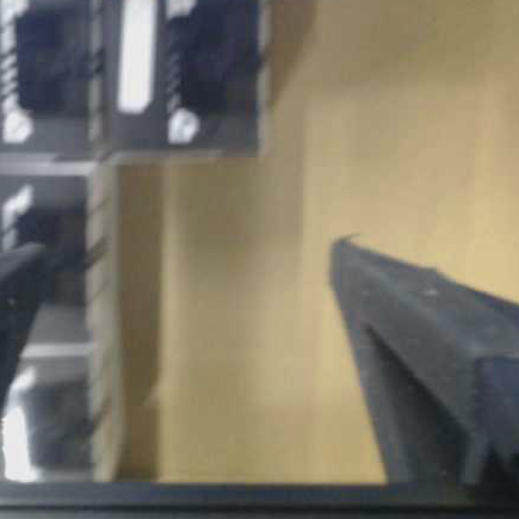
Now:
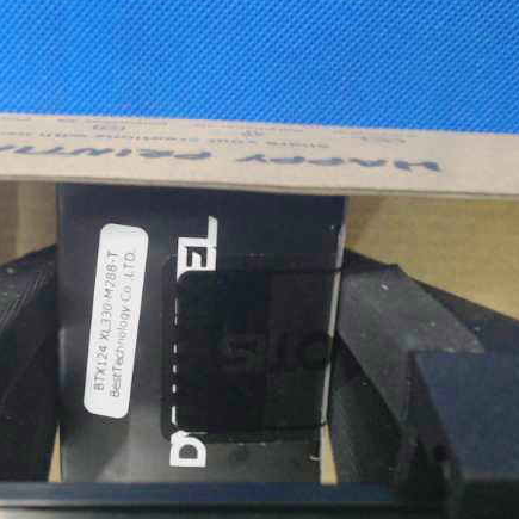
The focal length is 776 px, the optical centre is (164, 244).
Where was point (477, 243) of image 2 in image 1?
[475, 49]
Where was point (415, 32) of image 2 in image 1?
out of view
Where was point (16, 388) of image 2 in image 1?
on the gripper
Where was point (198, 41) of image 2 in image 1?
out of view
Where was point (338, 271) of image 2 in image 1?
on the gripper
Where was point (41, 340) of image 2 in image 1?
on the gripper
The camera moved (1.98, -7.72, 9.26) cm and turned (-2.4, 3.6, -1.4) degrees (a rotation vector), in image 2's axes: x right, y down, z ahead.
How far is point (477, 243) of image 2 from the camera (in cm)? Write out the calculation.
Same point in image 1: (475, 49)
Lens distortion: small
Without the rotation = (475, 49) rotated by (2.4, -3.6, 1.4) degrees = (428, 26)
Shift in y = 26 − 243 = -217 px
Pixels from centre = 26 − 244 = -218 px
Depth = (focal length × move down − pixels from centre × move ahead) / shift = (776 × (-7.72) − (-218) × 9.26) / (-217) = (-5990.72 − (-2018.68)) / (-217) = -3972.04 / (-217) = 18.3 cm
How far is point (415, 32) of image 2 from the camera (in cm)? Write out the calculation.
Same point in image 1: out of view, so can't triangulate
Depth ≈ 17.0 cm
